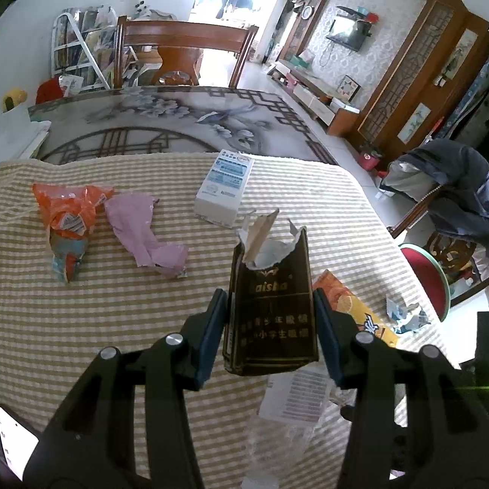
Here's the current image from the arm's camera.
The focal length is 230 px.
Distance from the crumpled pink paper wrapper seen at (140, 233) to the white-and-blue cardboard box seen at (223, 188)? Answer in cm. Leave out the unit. 11.5
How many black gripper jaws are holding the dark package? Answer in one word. Two
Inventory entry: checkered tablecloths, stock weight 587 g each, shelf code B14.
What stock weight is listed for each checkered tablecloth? The listed stock weight is 587 g each.
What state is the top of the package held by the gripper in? Torn open
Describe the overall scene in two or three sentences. A black gripper holds a dark brown package with gold lettering above a table with a checkered cloth. Wrappers and a white and blue box lie on the table, and part of its patterned surface is left uncovered at the far end. Behind it are wooden chairs, a white rack, a low cabinet and a wooden door with decorative panels.
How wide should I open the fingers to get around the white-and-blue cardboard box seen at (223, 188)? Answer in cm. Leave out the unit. 5.1
